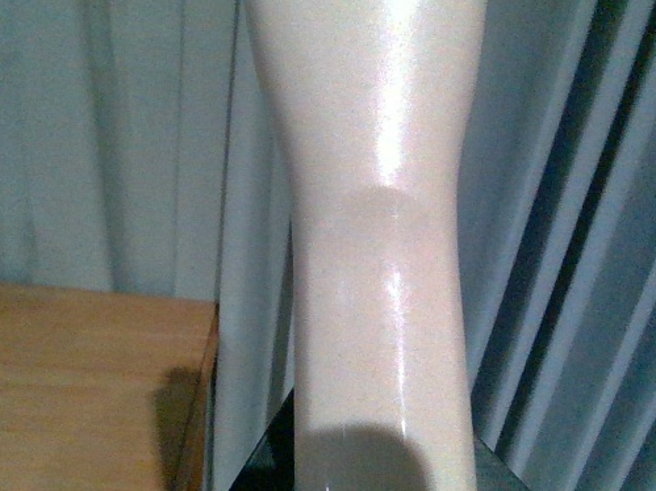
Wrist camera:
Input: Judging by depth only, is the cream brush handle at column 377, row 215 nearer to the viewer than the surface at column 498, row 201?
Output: Yes
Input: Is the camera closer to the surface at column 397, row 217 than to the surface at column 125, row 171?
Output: Yes
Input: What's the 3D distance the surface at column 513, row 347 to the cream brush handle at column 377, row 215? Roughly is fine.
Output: 75 cm
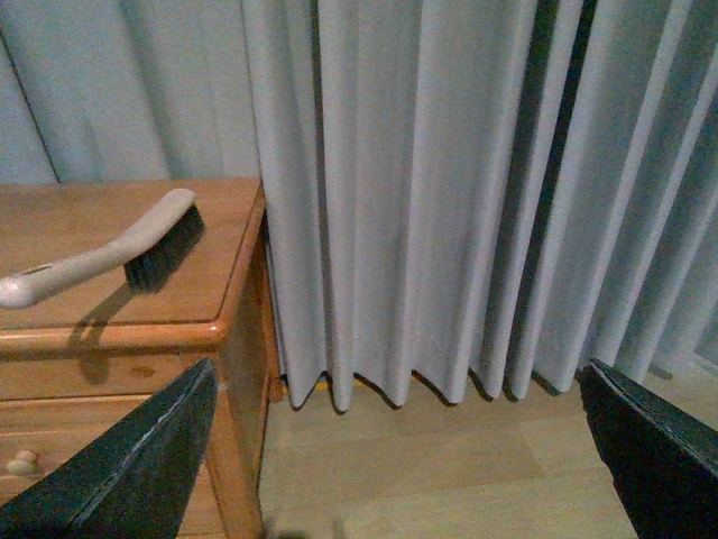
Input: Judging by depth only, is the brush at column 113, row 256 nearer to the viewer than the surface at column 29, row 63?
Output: Yes
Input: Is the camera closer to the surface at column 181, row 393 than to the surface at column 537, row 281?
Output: Yes
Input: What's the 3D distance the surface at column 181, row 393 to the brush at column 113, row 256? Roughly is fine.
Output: 35 cm
